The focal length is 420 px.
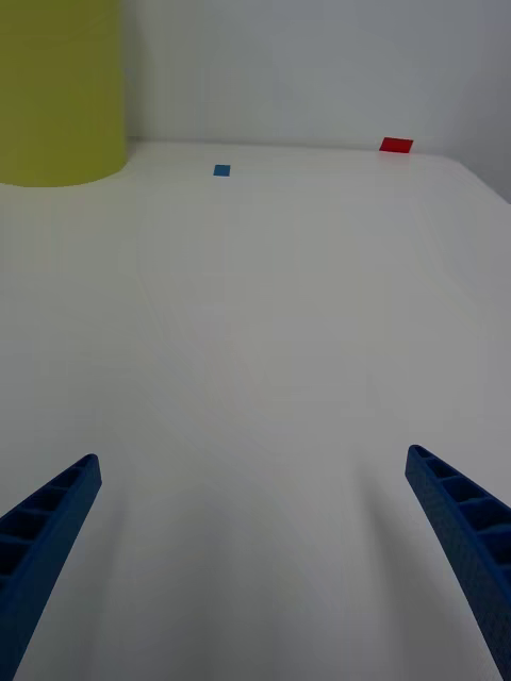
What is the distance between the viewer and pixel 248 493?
19.2 centimetres

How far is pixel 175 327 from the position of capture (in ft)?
0.923

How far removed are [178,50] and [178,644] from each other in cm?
59.5

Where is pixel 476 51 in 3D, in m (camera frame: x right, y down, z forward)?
(0.275, -0.357, 0.505)

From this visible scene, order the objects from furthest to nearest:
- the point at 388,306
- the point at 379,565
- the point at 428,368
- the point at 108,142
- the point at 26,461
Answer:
the point at 108,142, the point at 388,306, the point at 428,368, the point at 26,461, the point at 379,565

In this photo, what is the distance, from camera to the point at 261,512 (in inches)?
7.28

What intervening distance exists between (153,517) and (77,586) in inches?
1.48

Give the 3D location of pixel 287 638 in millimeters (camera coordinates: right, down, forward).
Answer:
(13, 107, 150)

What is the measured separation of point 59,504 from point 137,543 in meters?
0.069

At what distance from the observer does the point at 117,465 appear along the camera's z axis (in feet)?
0.658

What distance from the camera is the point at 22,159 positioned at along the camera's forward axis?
16.66 inches

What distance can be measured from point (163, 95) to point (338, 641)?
0.604 metres

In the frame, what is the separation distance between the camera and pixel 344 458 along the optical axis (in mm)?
208

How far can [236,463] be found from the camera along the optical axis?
0.204 m

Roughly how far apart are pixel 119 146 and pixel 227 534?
458 millimetres

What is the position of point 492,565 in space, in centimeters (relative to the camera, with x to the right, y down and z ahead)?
(5.2, 4.8, 8.9)

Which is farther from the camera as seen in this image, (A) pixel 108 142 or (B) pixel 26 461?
(A) pixel 108 142

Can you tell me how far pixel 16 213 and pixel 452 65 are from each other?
0.537m

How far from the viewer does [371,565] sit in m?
0.170

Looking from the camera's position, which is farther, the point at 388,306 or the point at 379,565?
the point at 388,306

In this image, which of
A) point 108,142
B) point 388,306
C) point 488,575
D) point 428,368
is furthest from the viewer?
point 108,142

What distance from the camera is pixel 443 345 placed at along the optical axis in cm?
28.0

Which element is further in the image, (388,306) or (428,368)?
(388,306)
